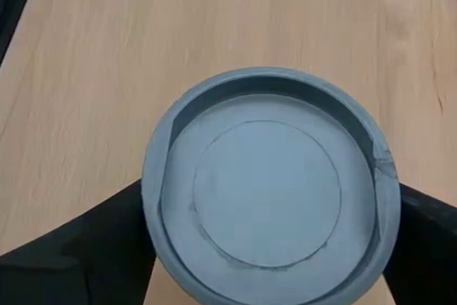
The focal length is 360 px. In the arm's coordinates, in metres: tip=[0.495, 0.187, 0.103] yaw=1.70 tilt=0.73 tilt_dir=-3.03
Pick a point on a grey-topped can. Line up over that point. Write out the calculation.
Grey-topped can: pixel (269, 188)
Going straight down, the gripper lands at: (266, 186)
Offset right in the image ≈ 0.000 m
Offset up in the image ≈ -0.003 m
Image right, in the arm's axes = (cos(yaw), sin(yaw)) = (cos(1.70), sin(1.70)) = (-0.129, 0.992)
Image up, in the arm's axes = (-sin(yaw), cos(yaw)) = (-0.992, -0.129)
Move = offset right · image right + offset up · image up = 0.000 · (-0.129, 0.992) + (-0.003) · (-0.992, -0.129) = (0.003, 0.000) m
New position = tip + move = (0.495, 0.187) + (0.003, 0.000) = (0.498, 0.187) m
Length of the move = √(0.003² + 0.000²) = 0.003 m
Lined up before the move (within 0.02 m)? 0.003 < 0.02, so yes
